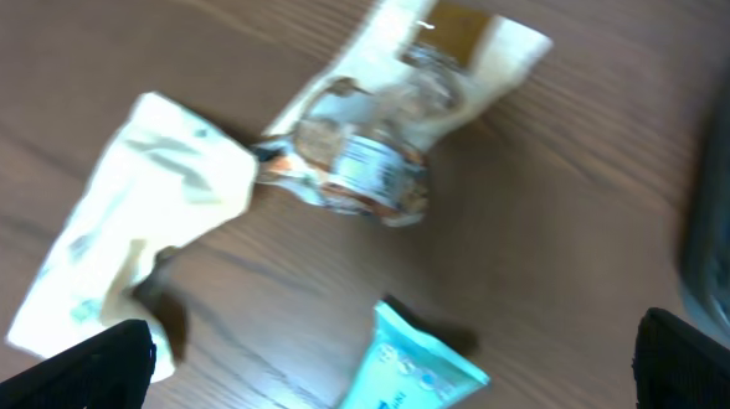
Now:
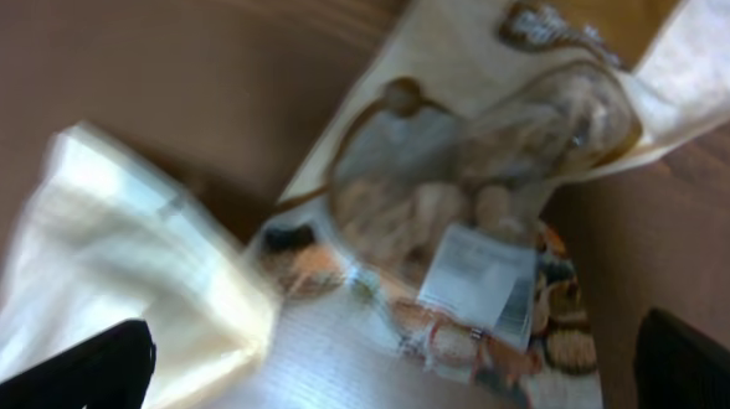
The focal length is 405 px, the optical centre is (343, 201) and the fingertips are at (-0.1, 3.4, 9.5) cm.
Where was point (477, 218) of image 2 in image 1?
[369, 134]
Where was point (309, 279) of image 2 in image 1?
[278, 175]
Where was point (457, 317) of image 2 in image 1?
[355, 191]
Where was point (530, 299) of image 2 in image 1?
[395, 177]
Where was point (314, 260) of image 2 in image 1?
[283, 165]
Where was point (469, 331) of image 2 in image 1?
[362, 198]
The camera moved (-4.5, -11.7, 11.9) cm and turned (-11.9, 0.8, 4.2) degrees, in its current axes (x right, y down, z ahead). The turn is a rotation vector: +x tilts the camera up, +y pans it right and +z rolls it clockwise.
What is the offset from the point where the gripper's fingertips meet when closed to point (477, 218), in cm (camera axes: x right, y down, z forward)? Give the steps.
Match in image 1: (369, 134)
Lens distortion: small
With the camera's turn undone = (369, 134) rotated by (11.9, -0.8, -4.2) degrees = (356, 42)
Shift in y = 42 - 218 = -176 px
Pixels from centre = 42 - 201 = -159 px
Depth = (focal length * move down - pixels from centre * move ahead) / shift = (405 * (-11.7) - (-159) * 11.9) / (-176) = (-4738.5 - (-1892.1)) / (-176) = -2846.4 / (-176) = 16.2 cm
Right of the camera = (x - centre x) * depth / focal length = (477 - 343) * 16.2 / 405 = 5.4 cm
Down from the camera = (y - centre y) * depth / focal length = (218 - 201) * 16.2 / 405 = 0.7 cm
From the fingertips = (right, down, depth) - fingertips = (5.4, 0.7, 16.2) - (-0.1, 3.4, 9.5) = (5.5, -2.7, 6.7) cm
Between the fingers? no
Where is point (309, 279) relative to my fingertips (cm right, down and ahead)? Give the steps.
Match in image 1: (278, 175)
Lens distortion: small
With the camera's turn undone = (278, 175) rotated by (11.9, -0.8, -4.2) degrees = (265, 93)
Shift in y = 93 - 279 = -186 px
Pixels from centre = 93 - 201 = -108 px
Depth = (focal length * move down - pixels from centre * move ahead) / shift = (405 * (-11.7) - (-108) * 11.9) / (-186) = (-4738.5 - (-1285.2)) / (-186) = -3453.3 / (-186) = 18.6 cm
Right of the camera = (x - centre x) * depth / focal length = (309 - 343) * 18.6 / 405 = -1.6 cm
Down from the camera = (y - centre y) * depth / focal length = (279 - 201) * 18.6 / 405 = 3.6 cm
From the fingertips = (right, down, depth) - fingertips = (-1.6, 3.6, 18.6) - (-0.1, 3.4, 9.5) = (-1.5, 0.2, 9.1) cm
Between the fingers? no
